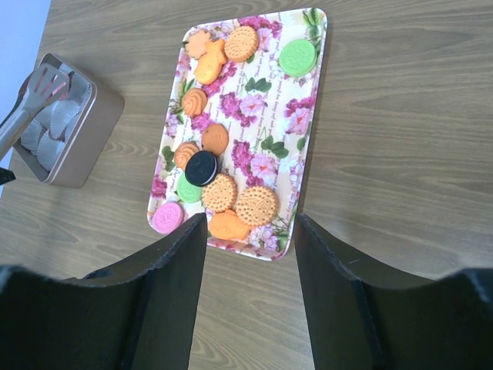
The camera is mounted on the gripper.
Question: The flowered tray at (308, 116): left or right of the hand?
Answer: right

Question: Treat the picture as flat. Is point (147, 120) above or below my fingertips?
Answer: above

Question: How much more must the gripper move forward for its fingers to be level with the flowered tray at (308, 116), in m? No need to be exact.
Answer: 0.20 m

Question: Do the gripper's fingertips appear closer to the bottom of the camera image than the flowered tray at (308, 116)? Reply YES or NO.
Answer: YES

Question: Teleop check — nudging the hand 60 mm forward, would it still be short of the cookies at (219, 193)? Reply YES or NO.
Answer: YES

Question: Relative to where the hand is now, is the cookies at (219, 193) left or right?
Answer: left

